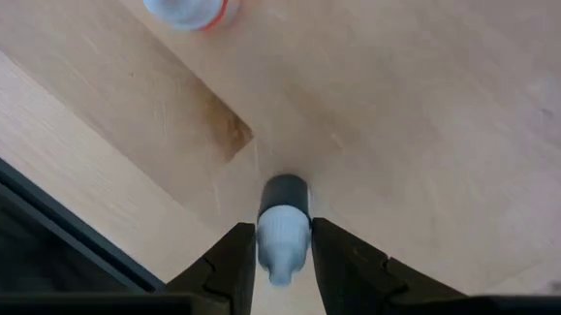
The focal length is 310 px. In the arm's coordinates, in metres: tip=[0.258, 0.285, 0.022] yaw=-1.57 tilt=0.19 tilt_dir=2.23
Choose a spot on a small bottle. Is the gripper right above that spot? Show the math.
Small bottle: pixel (283, 232)
Going straight down, the gripper lands at: (283, 229)
Error right in the picture ~ 0.001 m
Error up in the picture ~ 0.009 m
Picture right, in the arm's axes = (cos(yaw), sin(yaw)) = (cos(-1.57), sin(-1.57)) = (0.001, -1.000)
Picture up, in the arm's axes = (-sin(yaw), cos(yaw)) = (1.000, 0.001)
Move = error right * picture right + error up * picture up = 0.001 * (0.001, -1.000) + 0.009 * (1.000, 0.001) = (0.009, -0.001) m
Target = tip + move = (0.258, 0.285) + (0.009, -0.001) = (0.267, 0.284) m
Distance to move = sqrt(0.009**2 + (-0.001)**2) = 0.009 m
Lined up (within 0.02 m)? 0.009 < 0.02, so yes
